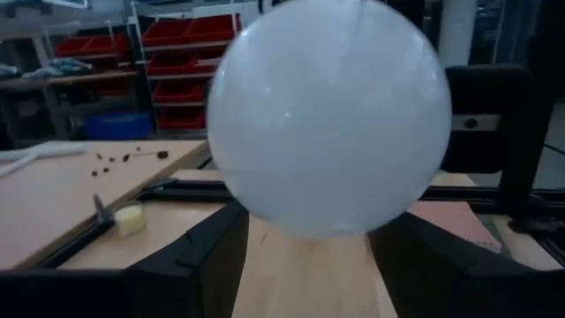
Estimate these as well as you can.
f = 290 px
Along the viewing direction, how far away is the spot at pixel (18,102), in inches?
106.4
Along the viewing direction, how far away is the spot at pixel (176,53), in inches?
110.8
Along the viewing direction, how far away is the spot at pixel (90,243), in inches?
19.3
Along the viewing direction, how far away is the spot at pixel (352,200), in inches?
2.7
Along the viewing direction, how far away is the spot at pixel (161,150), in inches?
38.0
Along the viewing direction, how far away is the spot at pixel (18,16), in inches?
154.1
